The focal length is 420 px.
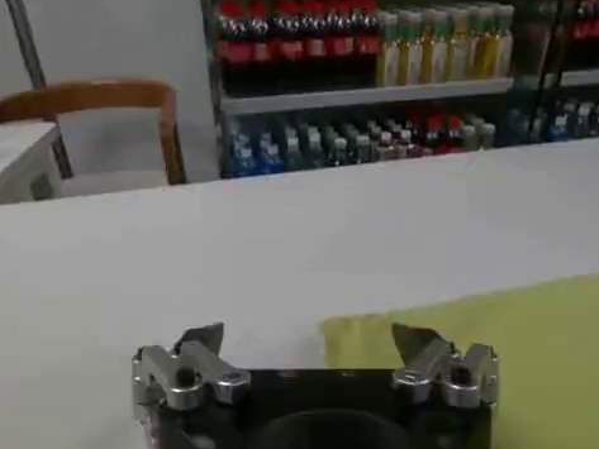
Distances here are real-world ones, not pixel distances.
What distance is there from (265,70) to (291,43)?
10.1 centimetres

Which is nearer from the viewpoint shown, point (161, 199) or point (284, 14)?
point (161, 199)

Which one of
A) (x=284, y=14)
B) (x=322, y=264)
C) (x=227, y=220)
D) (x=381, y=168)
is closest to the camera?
(x=322, y=264)

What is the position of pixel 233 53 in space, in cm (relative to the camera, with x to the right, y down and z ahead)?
(-17.7, -45.7, 111.6)

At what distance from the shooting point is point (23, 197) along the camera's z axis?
2.105 feet

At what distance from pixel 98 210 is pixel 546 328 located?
41.1 centimetres

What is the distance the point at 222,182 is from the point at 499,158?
341 millimetres

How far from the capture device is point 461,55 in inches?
49.14

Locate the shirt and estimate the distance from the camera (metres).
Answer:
(537,359), 0.245 metres

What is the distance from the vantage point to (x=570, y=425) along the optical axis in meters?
0.207

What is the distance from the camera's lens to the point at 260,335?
269 millimetres

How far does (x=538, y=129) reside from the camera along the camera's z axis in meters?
1.298

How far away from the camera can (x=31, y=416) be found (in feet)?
0.714

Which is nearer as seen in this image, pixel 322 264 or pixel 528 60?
pixel 322 264

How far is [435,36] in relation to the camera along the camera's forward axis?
1213 millimetres

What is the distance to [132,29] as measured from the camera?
4.947ft

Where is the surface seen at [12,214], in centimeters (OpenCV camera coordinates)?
(-30.7, -1.1, 43.2)

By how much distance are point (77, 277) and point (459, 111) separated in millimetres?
1433
